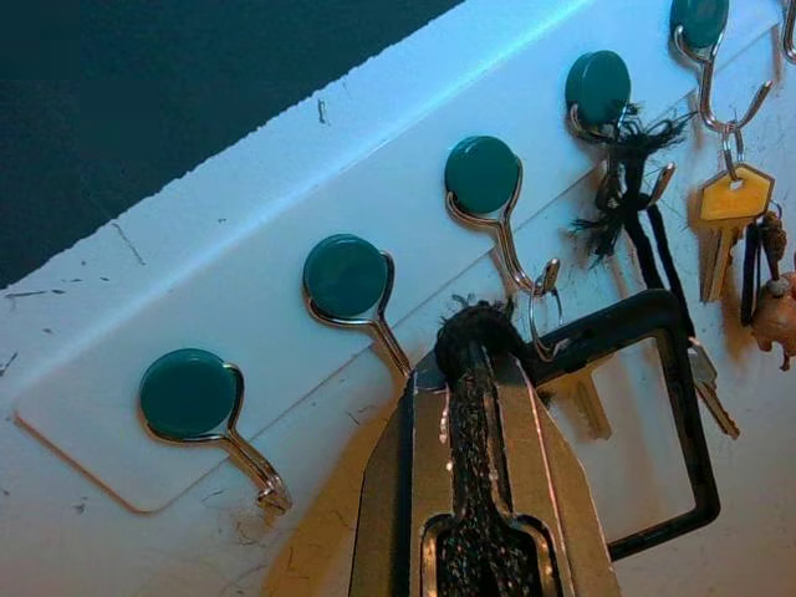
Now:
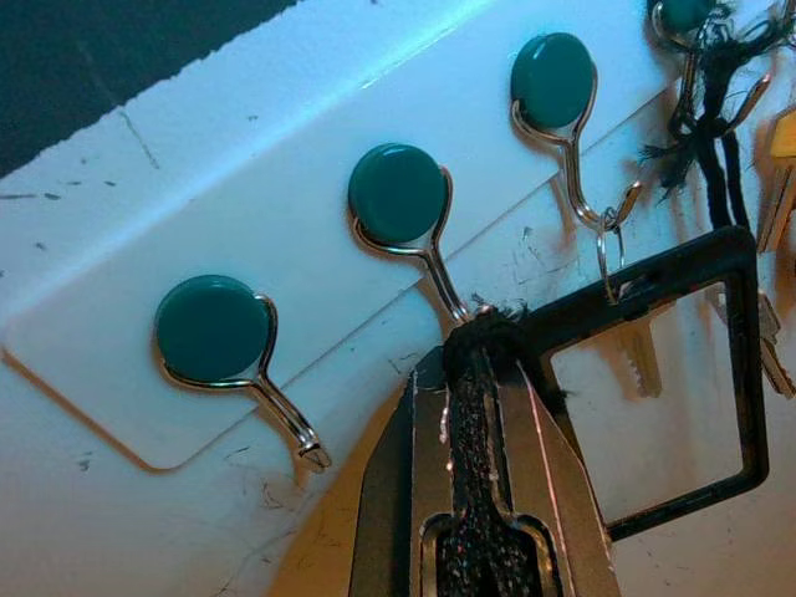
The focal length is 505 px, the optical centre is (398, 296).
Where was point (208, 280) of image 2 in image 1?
[185, 353]
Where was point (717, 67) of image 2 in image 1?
[628, 156]
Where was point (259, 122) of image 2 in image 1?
[227, 223]
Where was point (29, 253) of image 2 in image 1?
[38, 337]
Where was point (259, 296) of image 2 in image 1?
[228, 365]
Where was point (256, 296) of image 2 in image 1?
[225, 365]
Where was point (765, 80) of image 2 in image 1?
[669, 167]
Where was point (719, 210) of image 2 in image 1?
[650, 272]
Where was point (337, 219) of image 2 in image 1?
[295, 299]
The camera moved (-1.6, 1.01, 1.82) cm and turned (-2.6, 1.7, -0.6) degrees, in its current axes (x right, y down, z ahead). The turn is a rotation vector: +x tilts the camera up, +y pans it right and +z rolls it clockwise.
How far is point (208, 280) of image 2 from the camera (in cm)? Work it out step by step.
Match in image 1: (185, 353)
Lens distortion: small
Without the rotation = (185, 353) rotated by (2.6, -1.7, 0.6) degrees = (168, 328)
Disparity in y = 328 − 280 = 48 px
Pixels from centre = 328 − 296 = 32 px
Depth = (focal length × move down − pixels from centre × move ahead) ÷ disparity = (505 × 1.01 − 32 × 1.82) ÷ 48 = (510.05 − 58.24) ÷ 48 = 451.81 ÷ 48 = 9.4 cm
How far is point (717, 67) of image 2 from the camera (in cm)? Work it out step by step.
Match in image 1: (628, 156)
Lens distortion: small
Without the rotation = (628, 156) rotated by (2.6, -1.7, 0.6) degrees = (615, 135)
Disparity in x = 615 − 717 = -102 px
Pixels from centre = 615 − 398 = 217 px
Depth = (focal length × move right − pixels from centre × move ahead) ÷ disparity = (505 × (-1.6) − 217 × 1.82) ÷ (-102) = (-808 − 394.94) ÷ (-102) = -1202.94 ÷ (-102) = 11.8 cm
